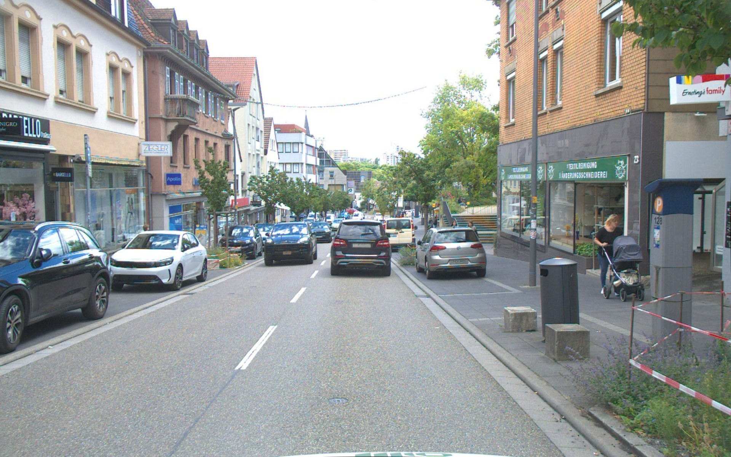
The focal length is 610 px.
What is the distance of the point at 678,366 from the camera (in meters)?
5.38

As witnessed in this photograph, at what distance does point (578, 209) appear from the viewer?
805 inches

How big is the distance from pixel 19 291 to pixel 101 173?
1605cm

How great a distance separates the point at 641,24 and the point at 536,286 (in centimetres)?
1173

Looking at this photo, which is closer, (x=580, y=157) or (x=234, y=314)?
(x=234, y=314)

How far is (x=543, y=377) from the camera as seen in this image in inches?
251

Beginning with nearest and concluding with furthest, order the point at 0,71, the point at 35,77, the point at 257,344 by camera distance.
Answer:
the point at 257,344
the point at 0,71
the point at 35,77

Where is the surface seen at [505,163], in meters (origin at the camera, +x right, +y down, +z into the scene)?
(5.74, -2.48, 26.34)

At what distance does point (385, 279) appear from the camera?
62.0 ft

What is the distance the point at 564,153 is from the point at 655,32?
52.2 feet

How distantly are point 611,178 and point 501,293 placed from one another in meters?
4.21

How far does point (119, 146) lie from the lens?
2392cm

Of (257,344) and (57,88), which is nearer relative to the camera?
(257,344)

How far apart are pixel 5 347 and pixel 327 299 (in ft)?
22.4

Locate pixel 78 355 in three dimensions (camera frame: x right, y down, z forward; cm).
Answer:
(-381, 162, 800)

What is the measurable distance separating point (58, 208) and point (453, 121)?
51305mm

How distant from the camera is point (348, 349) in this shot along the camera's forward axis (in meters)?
7.99

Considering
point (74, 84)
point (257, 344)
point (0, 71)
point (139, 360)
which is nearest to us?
point (139, 360)

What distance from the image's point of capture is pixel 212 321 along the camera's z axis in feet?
34.4

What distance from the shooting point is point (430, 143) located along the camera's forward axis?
6762 cm

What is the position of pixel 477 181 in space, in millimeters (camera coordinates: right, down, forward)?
(11531, -4437, 66697)

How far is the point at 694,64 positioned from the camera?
12.2ft

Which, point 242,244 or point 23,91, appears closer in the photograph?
point 23,91
